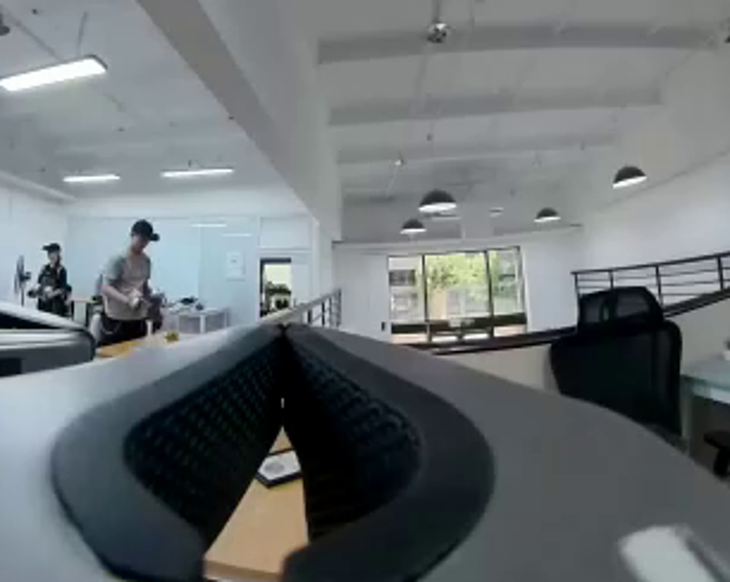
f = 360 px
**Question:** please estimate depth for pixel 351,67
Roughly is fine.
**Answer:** 368 cm

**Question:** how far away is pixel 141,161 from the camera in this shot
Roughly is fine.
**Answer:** 554 cm

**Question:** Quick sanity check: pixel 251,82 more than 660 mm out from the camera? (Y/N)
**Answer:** Y

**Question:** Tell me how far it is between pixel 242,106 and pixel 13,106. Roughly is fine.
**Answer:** 502 cm

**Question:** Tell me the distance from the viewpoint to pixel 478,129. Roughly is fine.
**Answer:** 561 cm

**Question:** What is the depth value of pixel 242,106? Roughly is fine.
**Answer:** 163 cm

